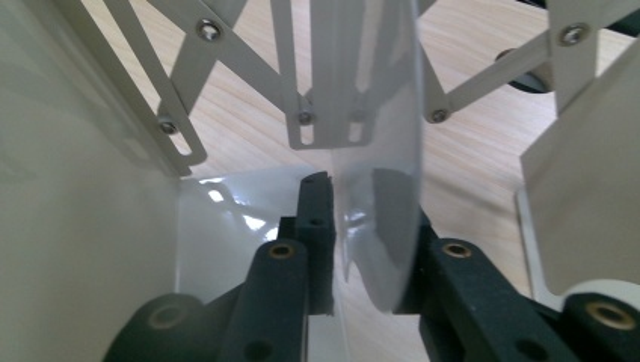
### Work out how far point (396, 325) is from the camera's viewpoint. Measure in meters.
About 0.162 m.

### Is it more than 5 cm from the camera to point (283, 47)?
Yes.

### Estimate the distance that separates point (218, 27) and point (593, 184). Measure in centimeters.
About 15.7 cm.

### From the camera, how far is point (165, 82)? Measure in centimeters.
About 13.7 cm.

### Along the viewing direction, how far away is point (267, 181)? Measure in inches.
About 7.9 in.

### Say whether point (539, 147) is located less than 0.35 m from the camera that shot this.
Yes.

